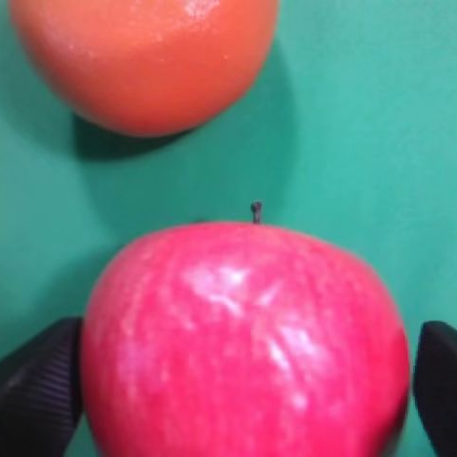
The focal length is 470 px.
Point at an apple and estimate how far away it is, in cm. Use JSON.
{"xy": [238, 338], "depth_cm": 8.6}
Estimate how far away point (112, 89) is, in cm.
11.7
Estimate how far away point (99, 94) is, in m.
0.119
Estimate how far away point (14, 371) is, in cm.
8.9
